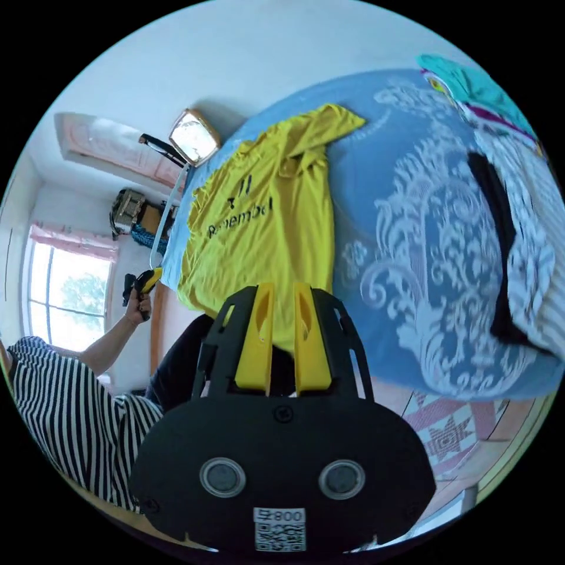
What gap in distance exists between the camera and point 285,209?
37.3 cm

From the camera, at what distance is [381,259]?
0.240m

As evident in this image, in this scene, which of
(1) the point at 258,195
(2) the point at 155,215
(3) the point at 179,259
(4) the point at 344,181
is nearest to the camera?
(4) the point at 344,181

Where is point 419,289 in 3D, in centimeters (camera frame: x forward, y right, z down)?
(19.6, 20.1, 0.5)

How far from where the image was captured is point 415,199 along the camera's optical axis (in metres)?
0.211

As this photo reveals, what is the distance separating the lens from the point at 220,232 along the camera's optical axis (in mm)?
546

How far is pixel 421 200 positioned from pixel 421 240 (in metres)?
0.078

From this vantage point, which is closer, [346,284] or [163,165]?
[346,284]

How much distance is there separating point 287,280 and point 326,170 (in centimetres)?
27.5

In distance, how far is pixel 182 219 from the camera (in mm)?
926

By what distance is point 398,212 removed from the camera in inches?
9.10

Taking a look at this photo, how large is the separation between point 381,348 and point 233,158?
2.995 ft

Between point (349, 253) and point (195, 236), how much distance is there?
2.322ft

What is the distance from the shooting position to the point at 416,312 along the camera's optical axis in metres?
0.193

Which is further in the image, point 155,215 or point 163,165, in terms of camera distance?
point 155,215

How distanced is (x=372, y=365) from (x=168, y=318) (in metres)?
3.446

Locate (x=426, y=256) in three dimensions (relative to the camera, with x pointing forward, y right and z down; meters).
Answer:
(0.196, 0.219, -0.046)

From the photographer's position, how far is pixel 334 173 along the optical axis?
0.320m

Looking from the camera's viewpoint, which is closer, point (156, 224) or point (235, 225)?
point (235, 225)

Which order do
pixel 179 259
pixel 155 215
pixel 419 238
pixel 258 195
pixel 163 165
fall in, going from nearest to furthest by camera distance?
pixel 419 238 < pixel 258 195 < pixel 179 259 < pixel 163 165 < pixel 155 215

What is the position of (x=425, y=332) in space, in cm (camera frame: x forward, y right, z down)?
(17.9, 20.1, 6.7)

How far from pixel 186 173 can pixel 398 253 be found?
1583 millimetres

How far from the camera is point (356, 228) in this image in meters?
0.276
